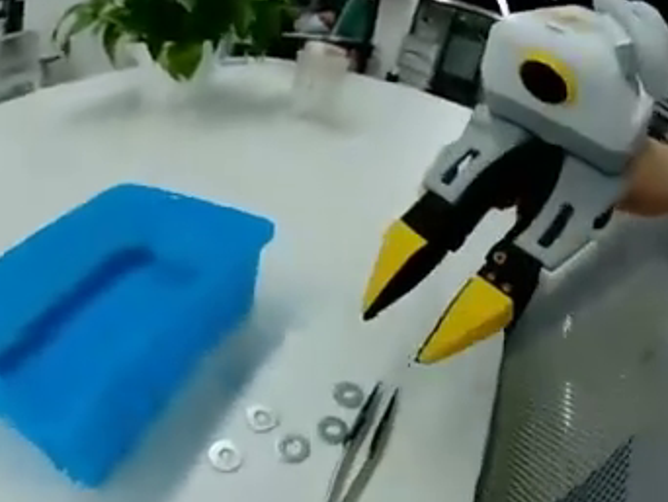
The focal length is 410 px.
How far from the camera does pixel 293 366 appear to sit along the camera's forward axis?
0.22m

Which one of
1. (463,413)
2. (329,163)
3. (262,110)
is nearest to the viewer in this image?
(463,413)

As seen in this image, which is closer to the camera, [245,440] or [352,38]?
[245,440]

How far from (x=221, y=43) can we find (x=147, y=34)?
0.12 metres

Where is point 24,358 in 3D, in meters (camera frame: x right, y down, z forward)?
(-0.170, 0.047, 0.174)

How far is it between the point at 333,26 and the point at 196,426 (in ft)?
6.06

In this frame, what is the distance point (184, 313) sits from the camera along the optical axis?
168 millimetres

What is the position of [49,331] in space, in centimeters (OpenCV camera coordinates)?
(-16.4, 3.6, 19.5)

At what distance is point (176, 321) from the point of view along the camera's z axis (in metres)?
0.16

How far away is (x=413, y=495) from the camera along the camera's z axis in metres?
0.16

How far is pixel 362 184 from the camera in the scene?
47.4cm

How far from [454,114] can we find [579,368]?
45.30 inches

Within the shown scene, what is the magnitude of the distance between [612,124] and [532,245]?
67 millimetres

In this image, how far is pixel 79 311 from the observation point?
21.3 centimetres

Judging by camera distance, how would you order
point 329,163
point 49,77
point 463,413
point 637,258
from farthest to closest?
point 49,77, point 329,163, point 637,258, point 463,413

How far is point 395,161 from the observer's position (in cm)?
59.2

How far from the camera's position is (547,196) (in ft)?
0.57

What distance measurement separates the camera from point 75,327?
0.20 m

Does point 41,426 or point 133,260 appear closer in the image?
point 41,426

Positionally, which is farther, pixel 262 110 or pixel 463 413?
pixel 262 110

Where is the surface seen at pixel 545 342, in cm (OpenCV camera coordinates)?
(15.8, 5.8, 27.2)

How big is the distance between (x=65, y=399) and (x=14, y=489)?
53 mm

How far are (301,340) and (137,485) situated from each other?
0.12m
